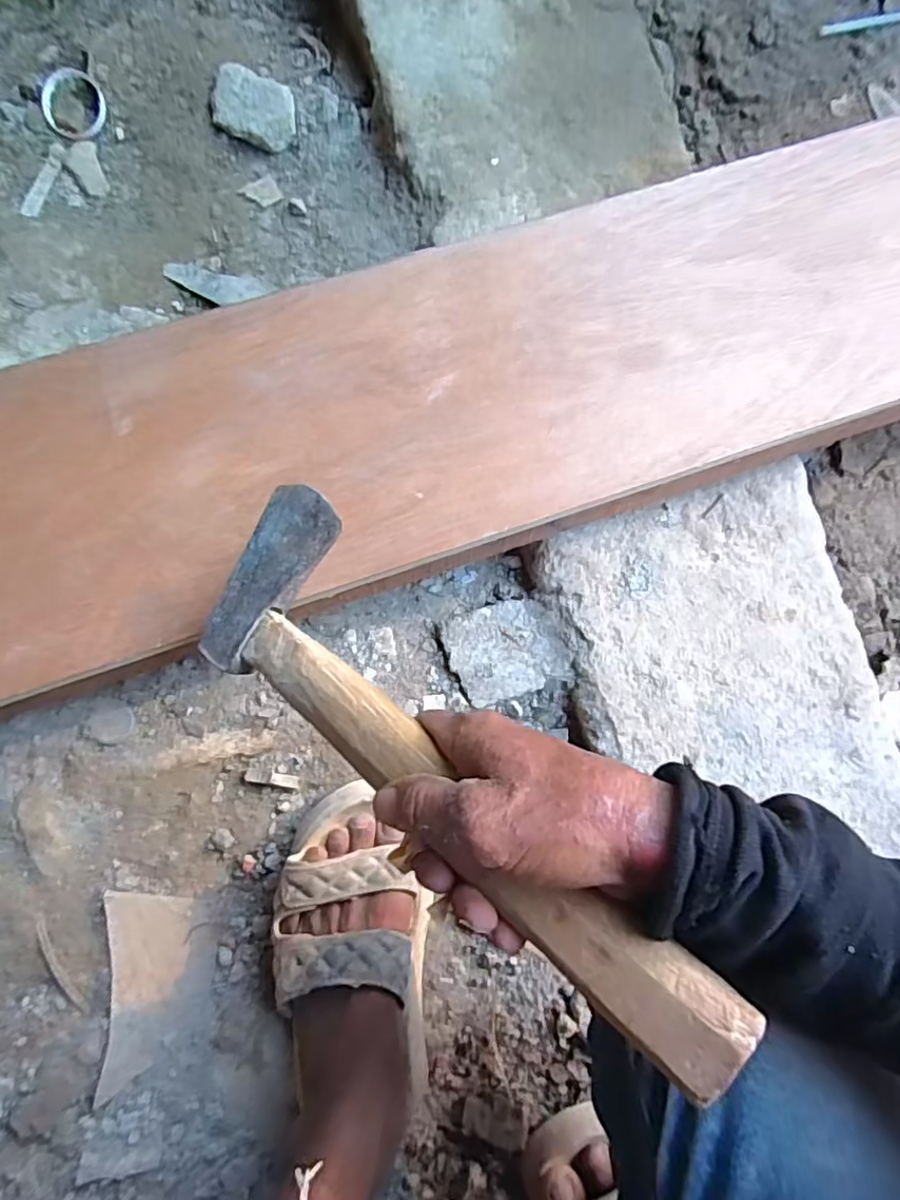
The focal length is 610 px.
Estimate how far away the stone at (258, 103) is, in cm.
53.3
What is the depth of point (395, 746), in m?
0.282
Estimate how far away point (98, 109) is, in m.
0.524
